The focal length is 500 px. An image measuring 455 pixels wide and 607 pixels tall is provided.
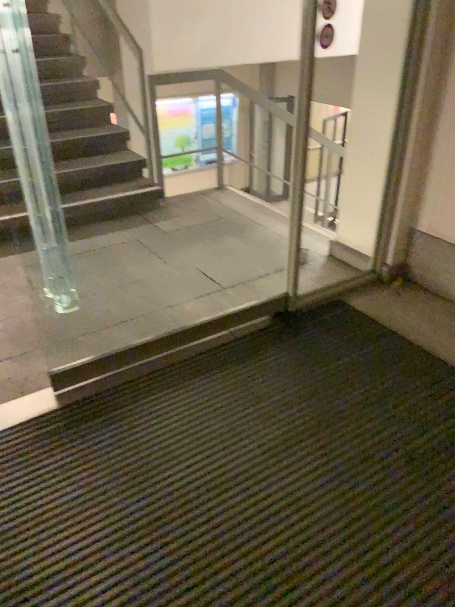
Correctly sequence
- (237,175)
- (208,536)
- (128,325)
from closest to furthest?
(208,536) → (128,325) → (237,175)

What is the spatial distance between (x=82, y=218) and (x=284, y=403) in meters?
2.39

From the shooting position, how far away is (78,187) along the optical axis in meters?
3.86

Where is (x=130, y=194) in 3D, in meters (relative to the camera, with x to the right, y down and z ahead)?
(-0.77, -0.82, 4.02)

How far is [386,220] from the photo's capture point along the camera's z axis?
2881 millimetres

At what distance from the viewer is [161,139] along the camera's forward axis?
395 cm

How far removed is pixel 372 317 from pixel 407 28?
54.9 inches

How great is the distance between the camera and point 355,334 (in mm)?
2496

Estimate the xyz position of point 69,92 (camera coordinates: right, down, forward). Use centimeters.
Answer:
(-133, -172, 423)

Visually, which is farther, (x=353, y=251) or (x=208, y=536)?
(x=353, y=251)

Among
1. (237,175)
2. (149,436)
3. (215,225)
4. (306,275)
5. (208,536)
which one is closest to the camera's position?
(208,536)

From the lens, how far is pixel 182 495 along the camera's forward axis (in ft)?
5.54

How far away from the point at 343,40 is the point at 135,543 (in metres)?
2.53

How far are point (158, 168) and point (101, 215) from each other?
0.61 metres

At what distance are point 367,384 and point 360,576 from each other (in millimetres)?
873

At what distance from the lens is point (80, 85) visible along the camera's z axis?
4.34m

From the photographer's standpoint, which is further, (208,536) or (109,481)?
(109,481)

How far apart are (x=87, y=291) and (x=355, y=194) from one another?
5.44 ft

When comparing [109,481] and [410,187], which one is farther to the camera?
[410,187]

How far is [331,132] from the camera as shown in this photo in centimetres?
314

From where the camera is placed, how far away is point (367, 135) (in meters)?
2.76

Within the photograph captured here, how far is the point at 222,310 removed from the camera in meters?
2.68

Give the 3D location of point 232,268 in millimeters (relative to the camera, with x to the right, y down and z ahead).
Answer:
(35, -180, 3119)
